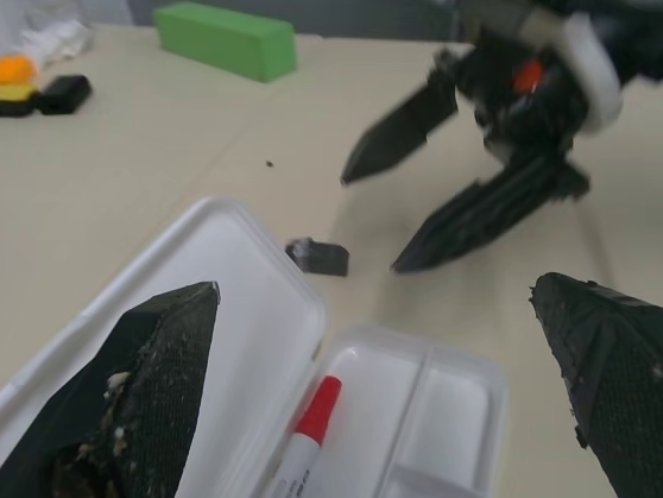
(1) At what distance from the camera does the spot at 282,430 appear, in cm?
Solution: About 20 centimeters
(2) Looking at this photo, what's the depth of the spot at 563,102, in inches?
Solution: About 7 inches
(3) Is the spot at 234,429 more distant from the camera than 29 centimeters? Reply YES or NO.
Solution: NO
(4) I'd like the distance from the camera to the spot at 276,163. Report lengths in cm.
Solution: About 39 centimeters
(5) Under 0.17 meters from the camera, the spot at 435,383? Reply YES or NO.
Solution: NO
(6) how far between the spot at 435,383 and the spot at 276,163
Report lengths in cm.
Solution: About 23 centimeters
